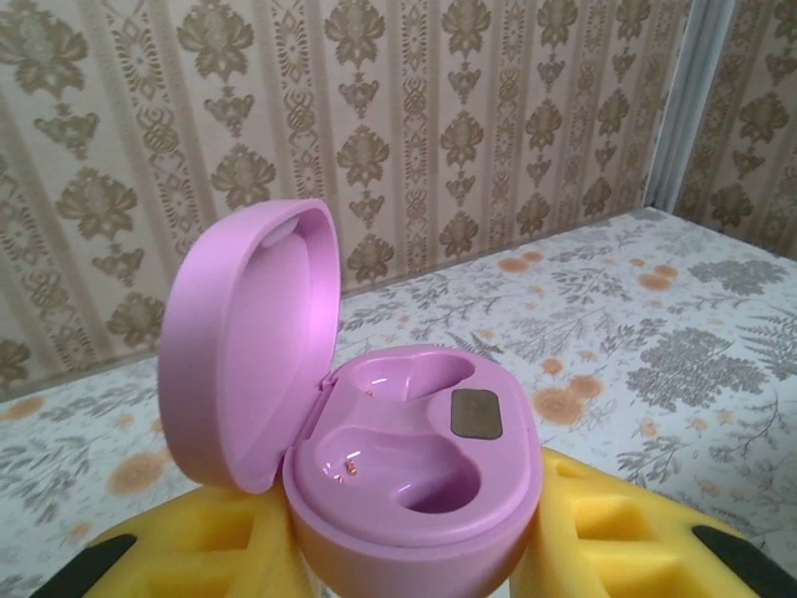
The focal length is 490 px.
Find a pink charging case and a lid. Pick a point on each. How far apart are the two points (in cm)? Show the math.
Pink charging case: pixel (405, 449), depth ≈ 7.7 cm
Lid: pixel (250, 318), depth ≈ 8.3 cm
Gap in the image plane ≈ 3.3 cm
Depth gap = 8.3 − 7.7 = 0.6 cm
Distance = √(gap in the image plane² + depth gap²) = √(3.3² + 0.6²) = 3.4 cm
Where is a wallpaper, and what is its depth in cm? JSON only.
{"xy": [461, 130], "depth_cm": 62.6}
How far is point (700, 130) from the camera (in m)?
0.79
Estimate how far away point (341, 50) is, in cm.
50.9
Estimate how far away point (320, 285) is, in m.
0.11
